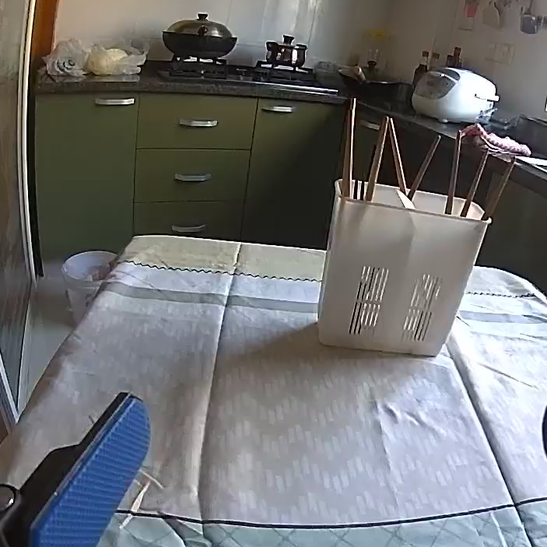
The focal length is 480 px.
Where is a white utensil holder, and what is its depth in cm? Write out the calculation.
Pixel: (397, 267)
Endpoints: (324, 259), (467, 283)
Size in the image = √((467 - 324)² + (283 - 259)²) = 145 px
True size ≈ 13.8 cm
Depth = focal length · true size / size in the image = 480 · 13.8 / 145 = 45.7 cm
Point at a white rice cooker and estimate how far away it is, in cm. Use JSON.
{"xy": [450, 95], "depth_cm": 165.2}
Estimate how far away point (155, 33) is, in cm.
190.0
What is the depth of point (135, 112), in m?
1.569
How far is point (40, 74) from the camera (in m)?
1.380
